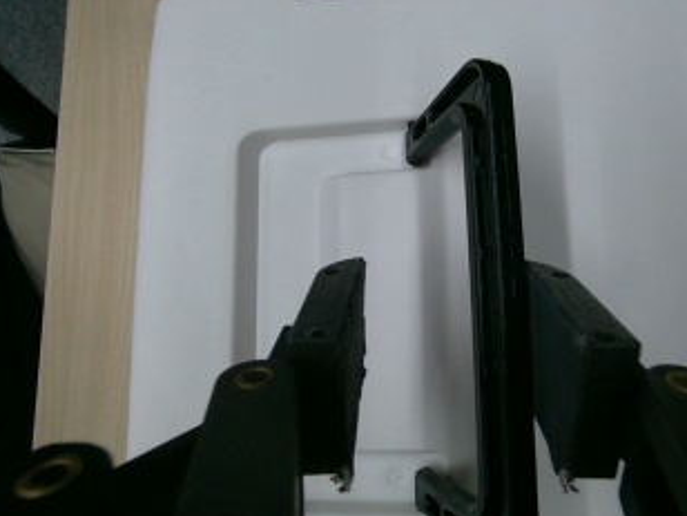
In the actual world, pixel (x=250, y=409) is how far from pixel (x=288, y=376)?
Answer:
8 millimetres.
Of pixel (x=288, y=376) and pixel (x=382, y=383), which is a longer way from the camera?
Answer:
Pixel (x=382, y=383).
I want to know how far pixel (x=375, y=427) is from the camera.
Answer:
135 millimetres.
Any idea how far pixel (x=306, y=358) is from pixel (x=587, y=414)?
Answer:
43 millimetres.
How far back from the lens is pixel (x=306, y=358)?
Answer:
74 millimetres.
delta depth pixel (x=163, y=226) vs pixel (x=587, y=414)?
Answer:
104 millimetres.
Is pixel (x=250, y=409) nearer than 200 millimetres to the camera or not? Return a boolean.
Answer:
True
